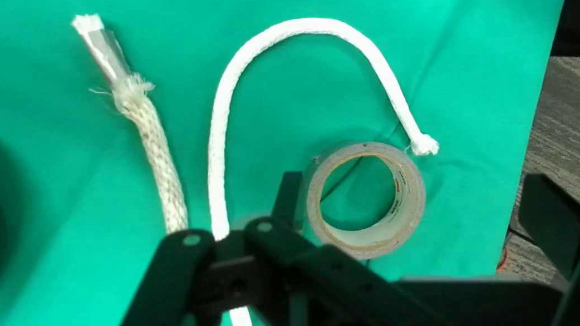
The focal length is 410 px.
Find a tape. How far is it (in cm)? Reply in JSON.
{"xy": [370, 242], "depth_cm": 34.0}
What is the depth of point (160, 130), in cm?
33.6
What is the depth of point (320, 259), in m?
0.093
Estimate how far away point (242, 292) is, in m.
0.114
